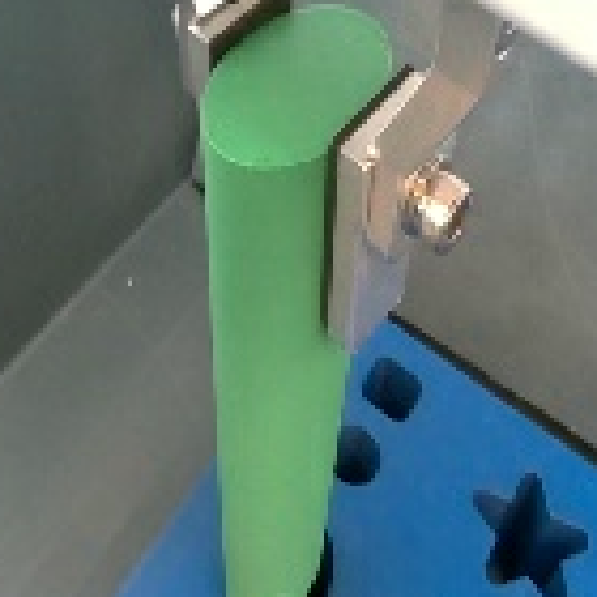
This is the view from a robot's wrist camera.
| depth of the point at (181, 454) | 31.7 cm |
| 3D distance between the point at (530, 253) and the point at (441, 215) | 25.5 cm |
| depth to the point at (339, 142) | 11.4 cm |
| the point at (569, 428) observed depth | 34.2 cm |
| depth reading for the point at (530, 253) | 34.9 cm |
| measured depth of the point at (437, 424) | 28.1 cm |
| 3D distance between the point at (339, 142) and the point at (334, 594) | 15.7 cm |
